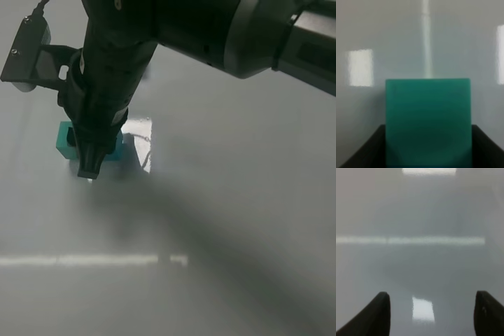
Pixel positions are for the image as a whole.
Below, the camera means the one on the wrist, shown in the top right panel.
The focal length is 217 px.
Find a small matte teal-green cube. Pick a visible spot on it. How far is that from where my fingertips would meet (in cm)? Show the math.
Where the fingertips would meet: at (425, 140), depth ≈ 12.0 cm
Small matte teal-green cube: at (428, 121), depth ≈ 11.5 cm
Ahead = object depth − fingertip depth = 11.5 − 12.0 = -0.5 cm
Right of the fingertips ≈ 0.2 cm
Down from the fingertips ≈ -1.1 cm
Straight-line distance = √(ahead² + right² + down²) = √((-0.5)² + 0.2² + (-1.1)²) = 1.2 cm
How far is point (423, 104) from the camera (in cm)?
11.6
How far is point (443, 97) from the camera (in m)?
0.116
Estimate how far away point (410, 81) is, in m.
0.117
